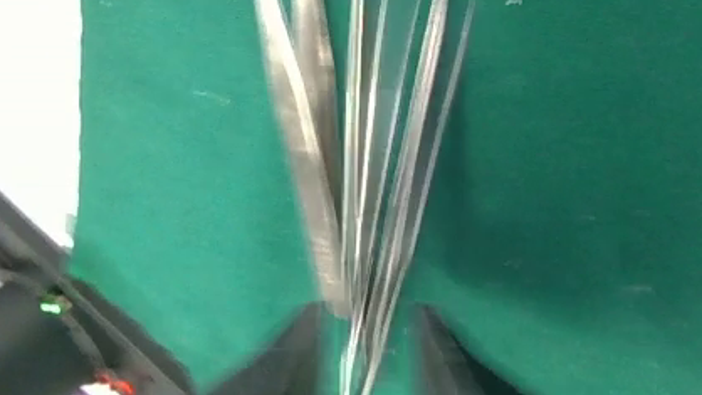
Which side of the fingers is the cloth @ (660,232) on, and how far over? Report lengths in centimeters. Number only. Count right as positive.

+5.4

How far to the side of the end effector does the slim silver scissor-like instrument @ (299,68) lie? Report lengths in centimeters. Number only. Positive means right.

-1.5

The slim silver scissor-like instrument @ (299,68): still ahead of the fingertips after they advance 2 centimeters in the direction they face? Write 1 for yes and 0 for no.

1

